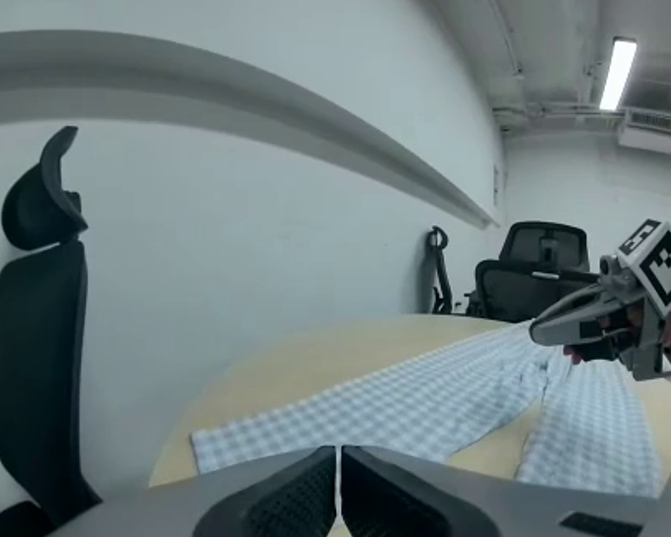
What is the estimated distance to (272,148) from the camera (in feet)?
2.831

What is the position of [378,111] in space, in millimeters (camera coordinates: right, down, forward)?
(189, -714, 1082)

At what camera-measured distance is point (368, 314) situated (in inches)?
52.31

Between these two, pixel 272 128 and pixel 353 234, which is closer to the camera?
pixel 272 128

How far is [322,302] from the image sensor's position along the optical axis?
3.502 ft

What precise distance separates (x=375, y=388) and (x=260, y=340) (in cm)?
59.4

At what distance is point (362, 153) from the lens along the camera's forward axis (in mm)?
1227

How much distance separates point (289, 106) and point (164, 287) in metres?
0.744

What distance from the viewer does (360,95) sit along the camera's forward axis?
98.6 centimetres

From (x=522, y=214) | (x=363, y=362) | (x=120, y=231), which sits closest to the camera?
(x=363, y=362)

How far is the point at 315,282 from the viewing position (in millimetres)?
1037

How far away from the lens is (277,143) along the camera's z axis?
87.6cm

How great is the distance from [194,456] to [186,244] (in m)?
0.600

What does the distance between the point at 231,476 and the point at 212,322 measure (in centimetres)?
74.2

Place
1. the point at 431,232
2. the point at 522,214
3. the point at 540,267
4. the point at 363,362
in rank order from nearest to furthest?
the point at 363,362 → the point at 540,267 → the point at 431,232 → the point at 522,214

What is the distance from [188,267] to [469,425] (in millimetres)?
750

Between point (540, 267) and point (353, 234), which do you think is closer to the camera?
point (540, 267)

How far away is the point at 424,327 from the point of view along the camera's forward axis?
0.676m

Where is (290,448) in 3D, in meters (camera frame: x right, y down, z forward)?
(-0.050, 0.192, 0.223)

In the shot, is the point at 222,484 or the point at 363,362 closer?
the point at 222,484

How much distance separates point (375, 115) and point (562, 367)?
44.89 inches

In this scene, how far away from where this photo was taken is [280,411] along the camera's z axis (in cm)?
29.2

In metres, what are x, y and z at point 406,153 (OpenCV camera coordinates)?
(0.374, -0.627, 1.313)
